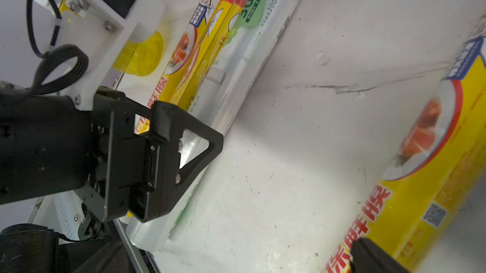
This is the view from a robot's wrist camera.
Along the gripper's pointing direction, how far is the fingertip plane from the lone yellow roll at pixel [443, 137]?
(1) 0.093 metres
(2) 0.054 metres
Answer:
2
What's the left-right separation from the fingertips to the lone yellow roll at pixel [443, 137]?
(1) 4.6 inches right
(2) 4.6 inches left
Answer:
1
